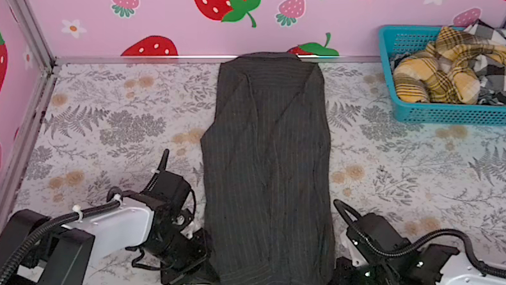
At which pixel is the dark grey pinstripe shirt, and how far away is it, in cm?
(263, 144), 105.5 cm
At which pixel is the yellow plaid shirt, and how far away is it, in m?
(479, 61), 1.075 m
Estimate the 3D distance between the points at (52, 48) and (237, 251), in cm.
74.5
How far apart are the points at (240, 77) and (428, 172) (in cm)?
48.6
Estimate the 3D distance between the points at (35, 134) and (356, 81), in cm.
79.7
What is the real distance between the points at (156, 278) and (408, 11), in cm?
86.0
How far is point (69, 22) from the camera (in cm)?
118.0
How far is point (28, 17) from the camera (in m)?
1.133
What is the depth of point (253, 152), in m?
1.042
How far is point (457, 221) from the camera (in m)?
0.949
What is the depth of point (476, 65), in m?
1.080
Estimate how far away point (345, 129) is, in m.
1.101
